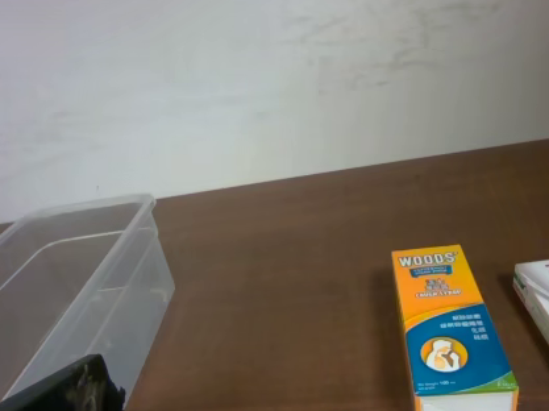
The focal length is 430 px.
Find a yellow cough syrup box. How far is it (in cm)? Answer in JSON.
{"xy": [460, 372], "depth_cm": 23.9}
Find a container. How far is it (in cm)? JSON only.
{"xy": [59, 295], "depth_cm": 42.6}
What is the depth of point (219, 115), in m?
0.592
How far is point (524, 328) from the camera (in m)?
0.312
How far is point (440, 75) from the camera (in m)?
0.563
